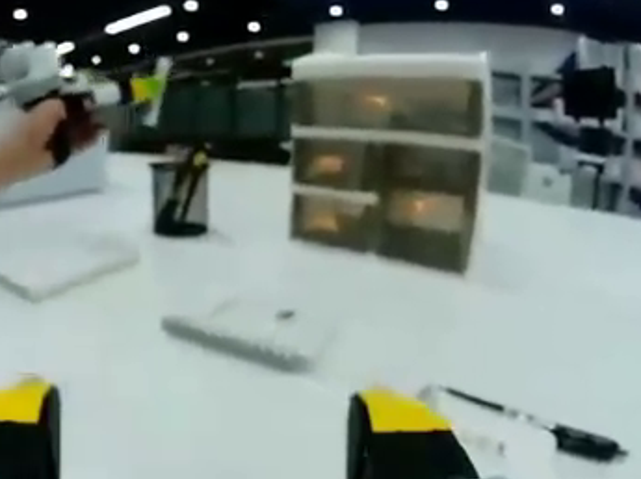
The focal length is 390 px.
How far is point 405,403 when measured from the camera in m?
0.105

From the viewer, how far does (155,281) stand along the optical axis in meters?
0.355

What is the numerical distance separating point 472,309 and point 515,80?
5018mm

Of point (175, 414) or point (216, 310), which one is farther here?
point (216, 310)

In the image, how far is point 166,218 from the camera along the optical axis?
1.618ft

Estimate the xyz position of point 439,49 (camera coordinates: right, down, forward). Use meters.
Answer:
(1.743, -2.445, 4.718)

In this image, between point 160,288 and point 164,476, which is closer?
point 164,476

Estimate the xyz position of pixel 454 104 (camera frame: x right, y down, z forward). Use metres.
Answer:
(0.143, -0.130, 0.371)

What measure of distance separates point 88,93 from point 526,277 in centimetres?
54.8

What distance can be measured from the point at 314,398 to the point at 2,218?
0.628 metres

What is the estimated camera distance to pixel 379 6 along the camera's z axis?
467.3 cm

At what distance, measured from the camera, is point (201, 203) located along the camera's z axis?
516 millimetres

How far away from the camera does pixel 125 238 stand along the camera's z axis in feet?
1.561

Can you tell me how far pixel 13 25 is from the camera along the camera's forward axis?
3.571 metres

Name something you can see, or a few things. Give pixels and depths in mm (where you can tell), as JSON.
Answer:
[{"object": "flat white case", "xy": [249, 329], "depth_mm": 264}, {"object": "black mesh pen cup", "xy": [179, 197]}]

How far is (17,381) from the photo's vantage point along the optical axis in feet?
0.579

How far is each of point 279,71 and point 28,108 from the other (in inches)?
206.78

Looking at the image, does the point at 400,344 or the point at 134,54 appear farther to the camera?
the point at 134,54
